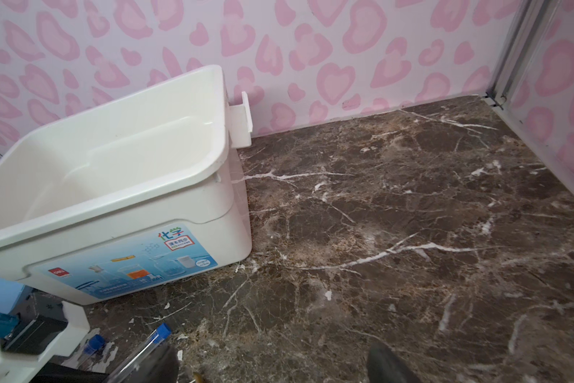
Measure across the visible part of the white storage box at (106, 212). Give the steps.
Physical span ≈ 26.3 cm
Endpoints: (71, 116), (135, 290)
Span in the image = √((135 - 71)² + (290 - 116)²) = 185 px
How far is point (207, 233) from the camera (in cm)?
27.7
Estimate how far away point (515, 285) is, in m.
0.247
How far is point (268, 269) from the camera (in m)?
0.329
